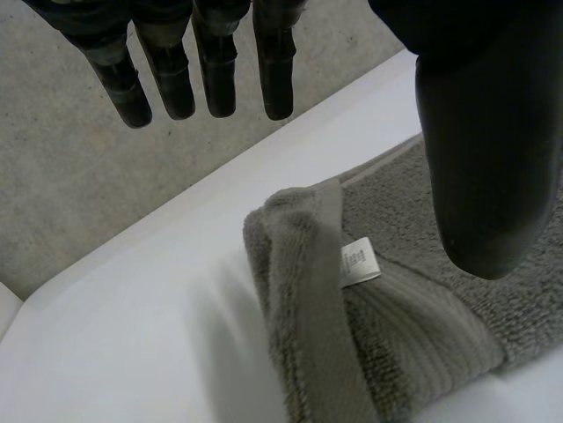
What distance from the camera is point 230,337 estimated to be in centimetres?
23.9

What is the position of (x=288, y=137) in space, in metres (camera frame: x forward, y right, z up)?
(0.606, 0.012, 0.134)

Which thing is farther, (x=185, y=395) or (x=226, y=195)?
(x=226, y=195)

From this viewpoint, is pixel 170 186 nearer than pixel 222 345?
No

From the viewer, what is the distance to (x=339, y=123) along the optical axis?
54.2 centimetres

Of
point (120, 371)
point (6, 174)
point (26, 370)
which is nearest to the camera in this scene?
point (120, 371)

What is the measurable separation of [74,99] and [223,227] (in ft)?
1.163

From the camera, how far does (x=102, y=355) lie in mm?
297

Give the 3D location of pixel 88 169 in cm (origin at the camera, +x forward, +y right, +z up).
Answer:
(57.4, -32.5, 7.5)

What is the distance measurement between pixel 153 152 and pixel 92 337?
0.360 metres

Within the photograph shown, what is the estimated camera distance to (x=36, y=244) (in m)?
0.569

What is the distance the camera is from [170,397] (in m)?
0.216

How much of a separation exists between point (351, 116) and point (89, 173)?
442 millimetres

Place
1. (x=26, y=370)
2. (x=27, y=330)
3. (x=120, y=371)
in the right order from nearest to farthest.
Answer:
(x=120, y=371) < (x=26, y=370) < (x=27, y=330)

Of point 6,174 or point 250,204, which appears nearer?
point 250,204

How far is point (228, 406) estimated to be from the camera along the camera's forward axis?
0.191m

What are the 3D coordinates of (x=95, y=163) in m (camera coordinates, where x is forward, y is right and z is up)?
(0.576, -0.314, 0.086)

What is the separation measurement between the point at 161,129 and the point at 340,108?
0.317 metres

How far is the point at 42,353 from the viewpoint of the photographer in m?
0.359

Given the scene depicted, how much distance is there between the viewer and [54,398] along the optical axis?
0.903 feet

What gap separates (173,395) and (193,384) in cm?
1.4

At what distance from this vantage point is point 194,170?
0.646m

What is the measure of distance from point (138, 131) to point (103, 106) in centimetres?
6.5
